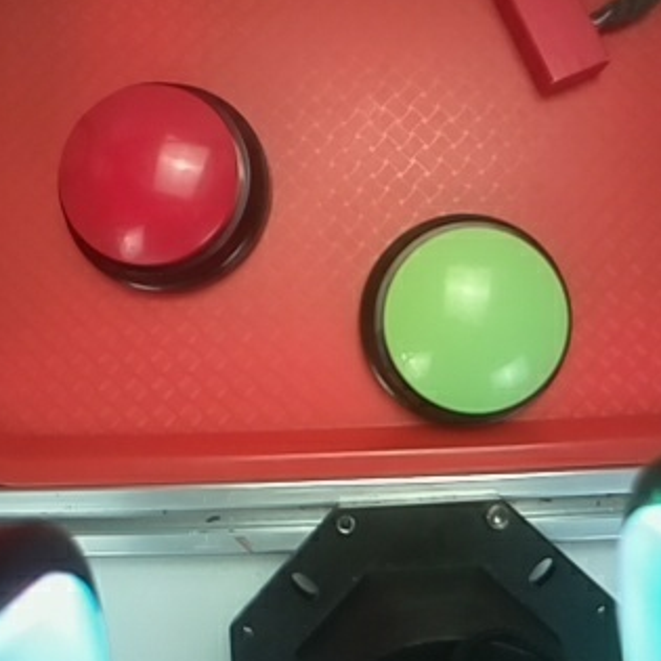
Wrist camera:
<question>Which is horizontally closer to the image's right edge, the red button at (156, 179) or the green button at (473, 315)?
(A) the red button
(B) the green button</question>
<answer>B</answer>
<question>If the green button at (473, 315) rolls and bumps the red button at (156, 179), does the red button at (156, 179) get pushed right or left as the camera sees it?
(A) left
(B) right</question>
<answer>A</answer>
